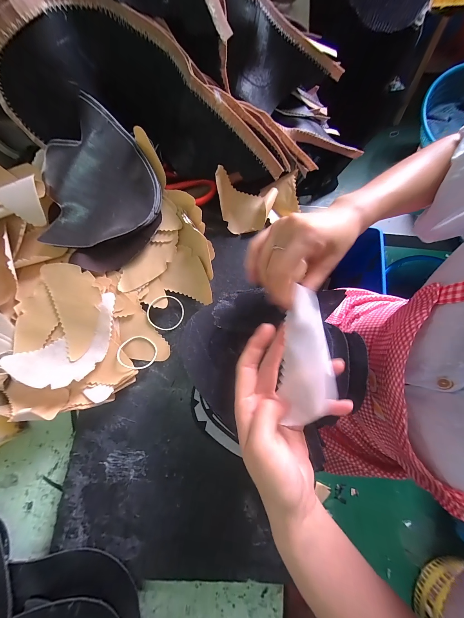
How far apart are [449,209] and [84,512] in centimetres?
55.6

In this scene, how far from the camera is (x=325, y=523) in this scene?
0.625 feet

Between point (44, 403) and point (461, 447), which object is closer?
point (461, 447)

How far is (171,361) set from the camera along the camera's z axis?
12.70 inches

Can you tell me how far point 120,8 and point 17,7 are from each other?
0.366ft

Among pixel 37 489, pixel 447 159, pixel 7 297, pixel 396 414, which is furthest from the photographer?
pixel 7 297

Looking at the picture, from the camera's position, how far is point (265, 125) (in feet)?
1.068

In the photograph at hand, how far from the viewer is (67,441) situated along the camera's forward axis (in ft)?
1.030

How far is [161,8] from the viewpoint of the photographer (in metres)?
0.279

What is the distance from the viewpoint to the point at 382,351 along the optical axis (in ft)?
0.910

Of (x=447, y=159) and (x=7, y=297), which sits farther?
(x=7, y=297)

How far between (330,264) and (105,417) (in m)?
0.337

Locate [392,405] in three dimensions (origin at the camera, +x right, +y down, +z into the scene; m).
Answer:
(0.177, 0.106, 0.248)

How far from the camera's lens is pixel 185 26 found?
283 mm

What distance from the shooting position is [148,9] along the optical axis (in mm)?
279

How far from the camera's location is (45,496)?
0.977ft

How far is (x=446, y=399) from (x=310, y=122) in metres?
0.480

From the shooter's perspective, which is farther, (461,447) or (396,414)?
(396,414)

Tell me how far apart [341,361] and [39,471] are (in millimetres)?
414

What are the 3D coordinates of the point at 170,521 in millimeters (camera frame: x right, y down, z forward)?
(-76, 264, 279)

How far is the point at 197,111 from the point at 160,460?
18.72 inches

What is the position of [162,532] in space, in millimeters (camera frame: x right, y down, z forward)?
(-85, 274, 275)

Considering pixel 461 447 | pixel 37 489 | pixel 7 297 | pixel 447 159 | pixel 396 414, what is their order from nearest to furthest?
pixel 461 447 → pixel 396 414 → pixel 447 159 → pixel 37 489 → pixel 7 297
